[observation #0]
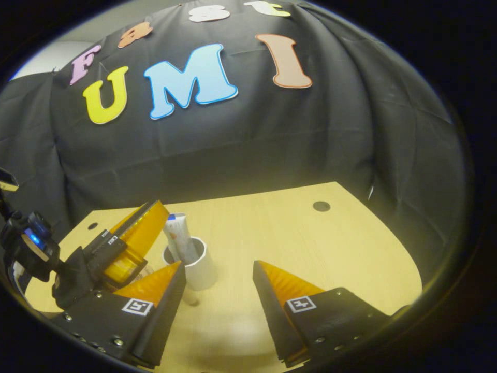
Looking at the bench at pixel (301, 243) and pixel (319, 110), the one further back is pixel (319, 110).
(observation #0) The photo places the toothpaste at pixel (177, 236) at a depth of 20.5 cm.
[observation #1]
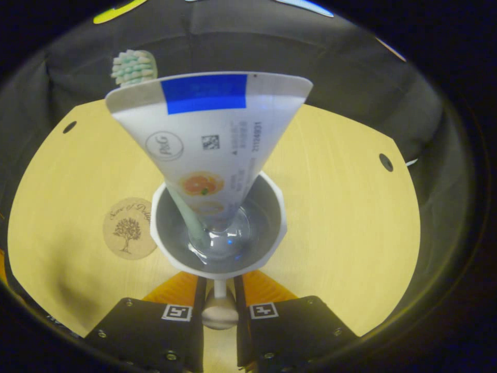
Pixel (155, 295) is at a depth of 6.9 cm.
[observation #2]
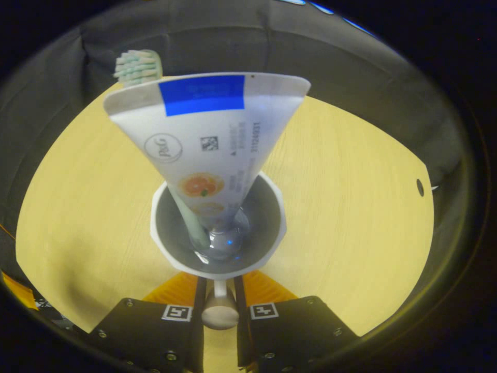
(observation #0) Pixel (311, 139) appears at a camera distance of 55.4 cm.
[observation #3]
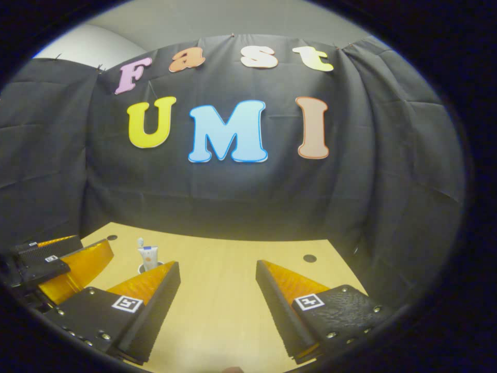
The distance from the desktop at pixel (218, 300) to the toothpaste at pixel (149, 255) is 21.9 cm.
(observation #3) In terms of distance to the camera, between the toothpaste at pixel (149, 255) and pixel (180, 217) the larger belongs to pixel (180, 217).
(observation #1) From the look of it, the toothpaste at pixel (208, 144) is 4.2 cm from the camera.
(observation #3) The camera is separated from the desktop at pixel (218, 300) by 32.7 cm.
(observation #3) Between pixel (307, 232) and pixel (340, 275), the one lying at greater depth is pixel (307, 232).
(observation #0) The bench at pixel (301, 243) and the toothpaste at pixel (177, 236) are 25.2 cm apart.
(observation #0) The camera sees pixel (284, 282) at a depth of 10.0 cm.
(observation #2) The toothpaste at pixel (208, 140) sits 4.1 cm from the camera.
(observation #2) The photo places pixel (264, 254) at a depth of 8.1 cm.
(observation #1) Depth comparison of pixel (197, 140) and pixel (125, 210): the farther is pixel (125, 210).
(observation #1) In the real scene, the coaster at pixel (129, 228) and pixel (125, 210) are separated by 2.9 cm, point to point.
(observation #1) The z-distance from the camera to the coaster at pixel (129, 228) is 16.2 cm.
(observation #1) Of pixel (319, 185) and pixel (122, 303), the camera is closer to pixel (122, 303).
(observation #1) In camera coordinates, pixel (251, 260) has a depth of 9.0 cm.
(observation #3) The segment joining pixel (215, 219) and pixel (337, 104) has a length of 84.6 cm.
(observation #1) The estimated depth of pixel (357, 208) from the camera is 22.4 cm.
